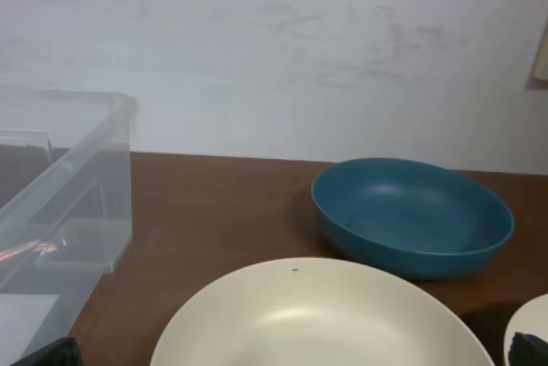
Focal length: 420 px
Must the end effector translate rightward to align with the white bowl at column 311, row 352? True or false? True
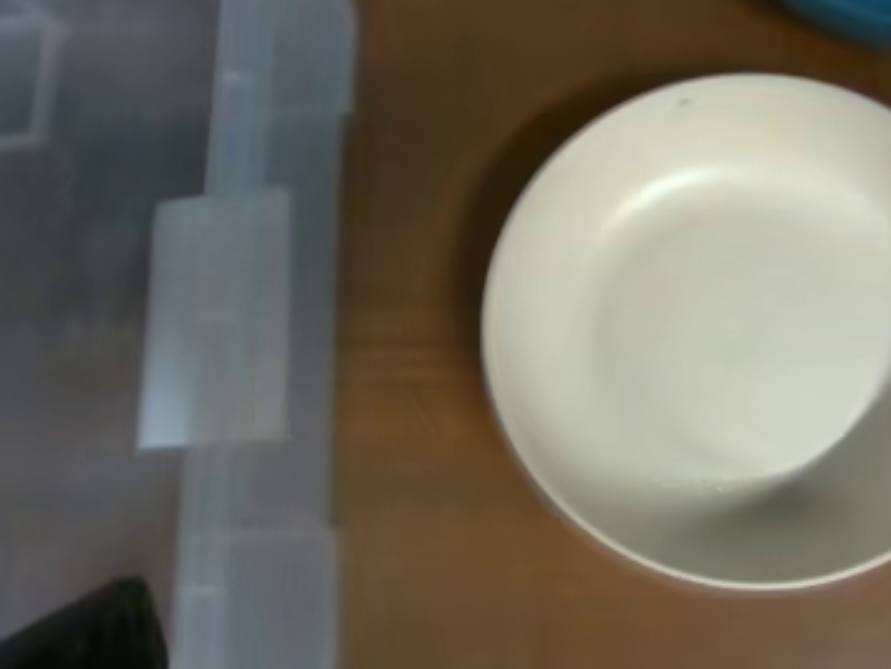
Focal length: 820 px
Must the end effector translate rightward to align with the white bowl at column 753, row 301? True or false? True
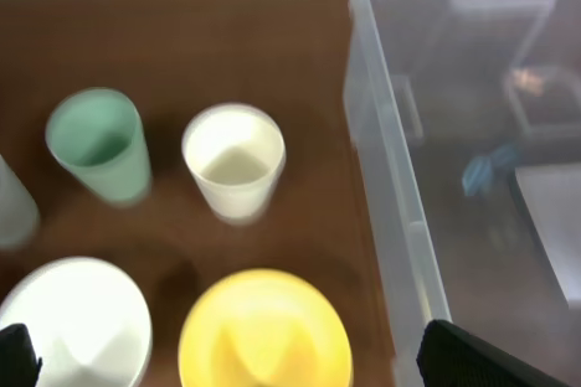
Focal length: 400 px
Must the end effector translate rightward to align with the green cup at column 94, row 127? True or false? False
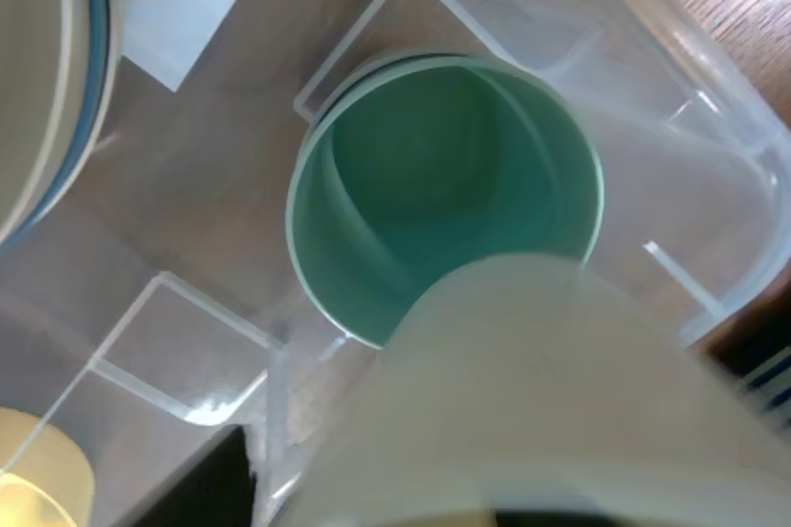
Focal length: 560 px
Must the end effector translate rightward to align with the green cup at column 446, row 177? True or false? True
